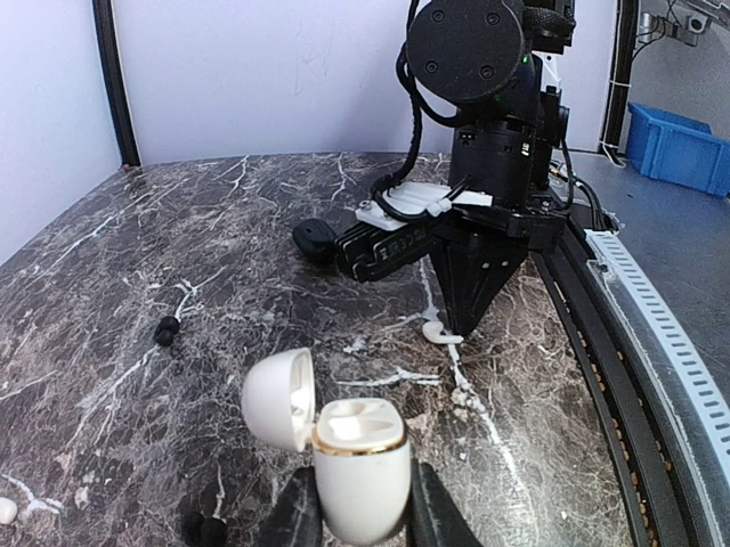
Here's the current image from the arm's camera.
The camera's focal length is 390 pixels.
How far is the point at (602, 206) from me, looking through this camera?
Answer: 0.465 m
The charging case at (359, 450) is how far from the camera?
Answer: 0.074 m
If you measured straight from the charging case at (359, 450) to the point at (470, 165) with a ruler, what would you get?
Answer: 0.202 m
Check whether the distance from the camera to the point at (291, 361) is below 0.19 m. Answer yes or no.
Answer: yes
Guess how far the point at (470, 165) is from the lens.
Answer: 0.232 m
